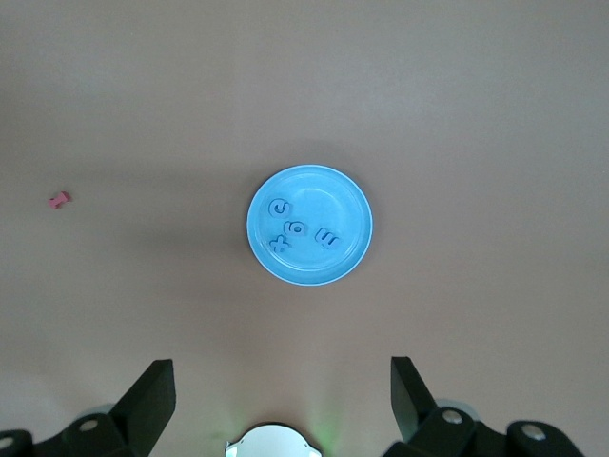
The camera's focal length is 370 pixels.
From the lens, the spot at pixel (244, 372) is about 683 mm away.
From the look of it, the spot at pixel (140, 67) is 544 mm from the camera.
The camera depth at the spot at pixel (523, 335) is 655 mm.
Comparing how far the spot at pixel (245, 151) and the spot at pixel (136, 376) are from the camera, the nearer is the spot at pixel (245, 151).
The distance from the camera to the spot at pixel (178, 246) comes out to 618 mm.
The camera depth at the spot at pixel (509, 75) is 541 mm.
